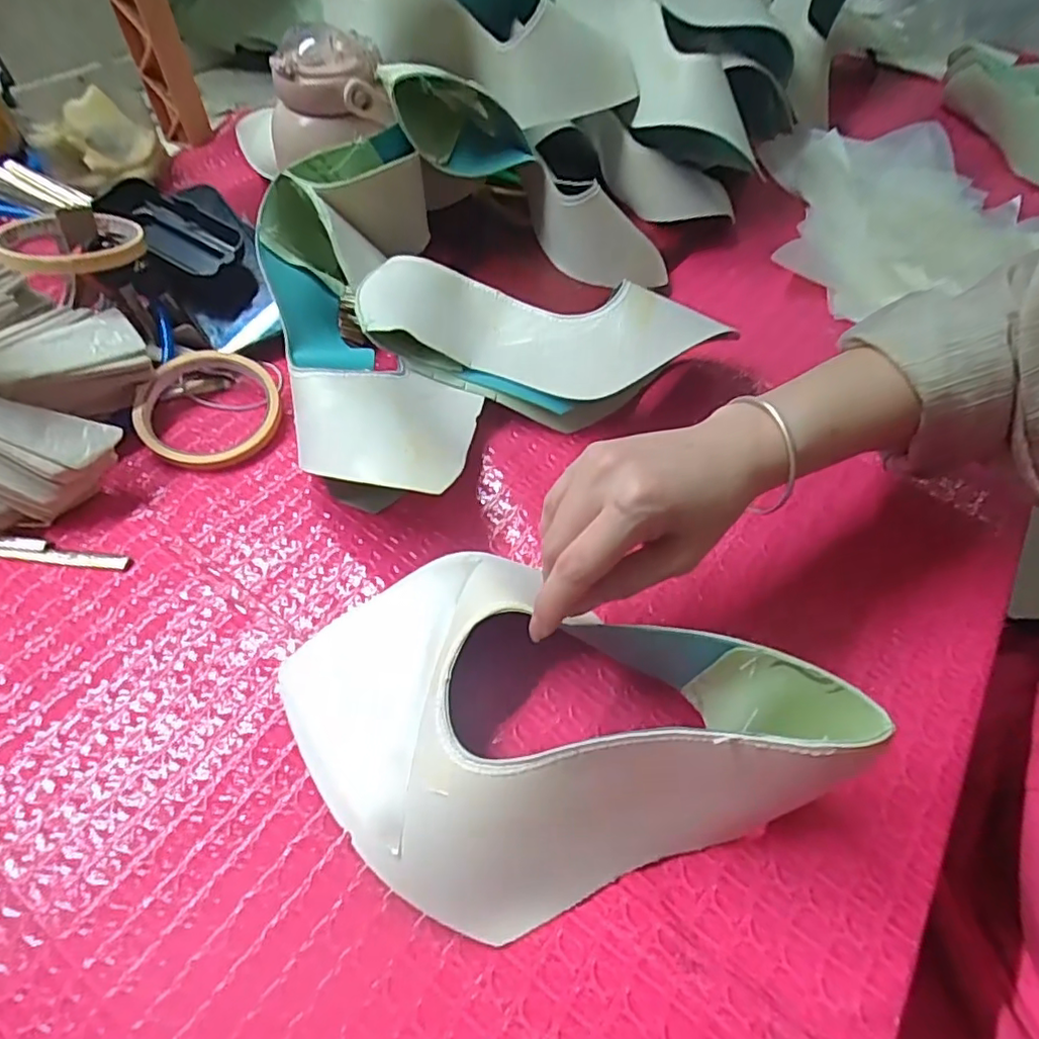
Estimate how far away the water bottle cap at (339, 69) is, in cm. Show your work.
Edges: (269, 62), (380, 62)
Actual size ≈ 8.2 cm
Size in the image = 380 − 269 = 111 px
Focal length ≈ 620 px
Depth = focal length × actual size ÷ size in the image = 620 × 8.2 ÷ 111 = 45.8 cm
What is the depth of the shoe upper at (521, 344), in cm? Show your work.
Edges: (357, 288), (732, 333)
Actual size ≈ 26.2 cm
Size in the image = √((732 − 357)² + (333 − 288)²) = 378 px
Depth = focal length × actual size ÷ size in the image = 620 × 26.2 ÷ 378 = 43.0 cm
